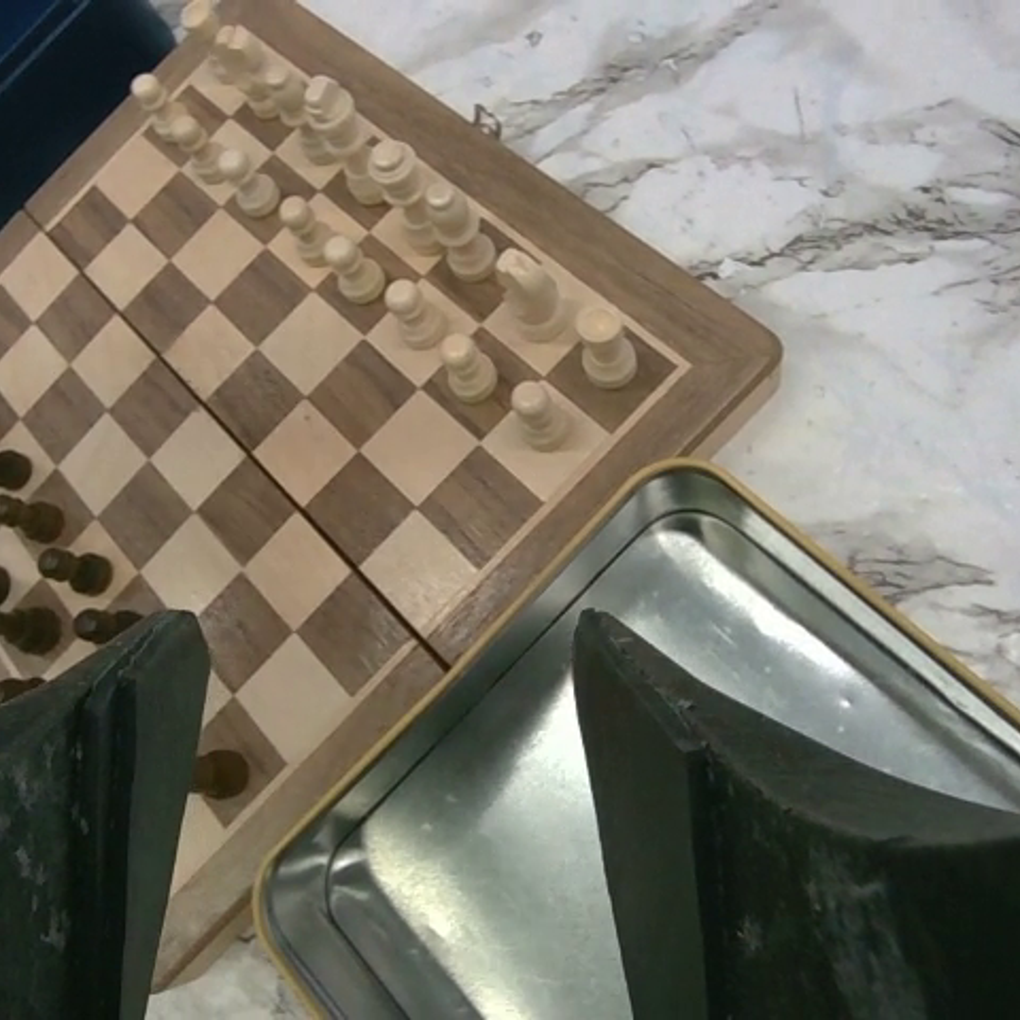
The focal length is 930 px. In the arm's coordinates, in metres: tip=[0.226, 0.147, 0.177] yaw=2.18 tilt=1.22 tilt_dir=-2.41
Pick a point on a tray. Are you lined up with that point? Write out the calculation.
Tray: pixel (434, 912)
Spot straight below the gripper: (573, 729)
Gap right in the image ≈ -0.047 m
Gap up in the image ≈ -0.055 m
Image right, in the arm's axes = (cos(yaw), sin(yaw)) = (cos(2.18), sin(2.18)) = (-0.572, 0.820)
Image up, in the arm's axes = (-sin(yaw), cos(yaw)) = (-0.820, -0.572)
Move = gap right × image right + gap up × image up = -0.047 × (-0.572, 0.820) + (-0.055) × (-0.820, -0.572) = (0.072, -0.007) m
Goal = tip + move = (0.226, 0.147) + (0.072, -0.007) = (0.298, 0.140) m
Length of the move = √(0.072² + (-0.007)²) = 0.072 m
Lined up (within 0.02 m)? 0.072 ≥ 0.02, so no
